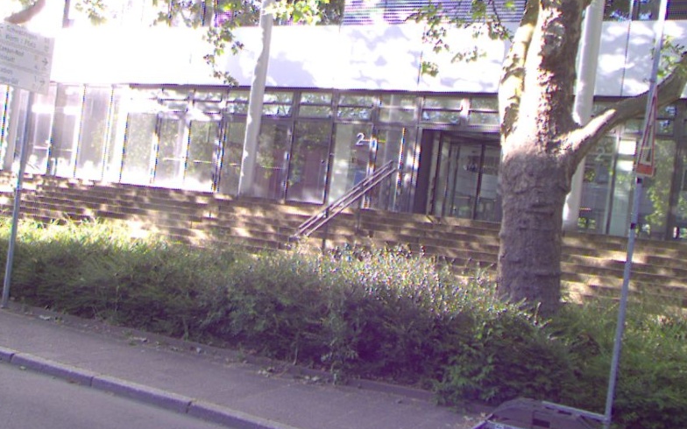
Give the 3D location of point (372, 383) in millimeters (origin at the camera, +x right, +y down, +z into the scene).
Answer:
(285, 1633, 8728)

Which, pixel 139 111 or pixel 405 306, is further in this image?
pixel 139 111

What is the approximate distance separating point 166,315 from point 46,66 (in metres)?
3.63

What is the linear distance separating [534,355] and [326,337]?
2.15 metres

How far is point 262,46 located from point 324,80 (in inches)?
154

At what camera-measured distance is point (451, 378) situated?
847 centimetres

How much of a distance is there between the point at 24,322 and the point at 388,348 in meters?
4.57

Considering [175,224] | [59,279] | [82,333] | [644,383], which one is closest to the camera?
[644,383]

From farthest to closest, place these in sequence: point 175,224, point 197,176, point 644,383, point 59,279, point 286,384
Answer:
point 197,176 > point 175,224 > point 59,279 > point 286,384 > point 644,383

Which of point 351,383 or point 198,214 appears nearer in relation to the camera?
point 351,383

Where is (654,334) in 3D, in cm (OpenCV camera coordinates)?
(297, 112, 865)

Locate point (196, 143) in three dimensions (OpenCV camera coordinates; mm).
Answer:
(-5208, -2425, 30237)

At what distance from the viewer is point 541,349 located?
26.6ft

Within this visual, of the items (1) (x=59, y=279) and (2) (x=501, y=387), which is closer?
(2) (x=501, y=387)

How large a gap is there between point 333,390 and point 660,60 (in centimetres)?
411

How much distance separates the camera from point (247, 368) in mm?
9204

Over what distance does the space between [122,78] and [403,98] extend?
9.53 m

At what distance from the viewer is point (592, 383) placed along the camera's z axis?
8.03 metres

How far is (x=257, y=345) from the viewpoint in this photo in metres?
9.63

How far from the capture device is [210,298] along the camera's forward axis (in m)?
9.97

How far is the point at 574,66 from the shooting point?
8.97 metres

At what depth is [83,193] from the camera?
70.5 feet

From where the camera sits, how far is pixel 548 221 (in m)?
8.79
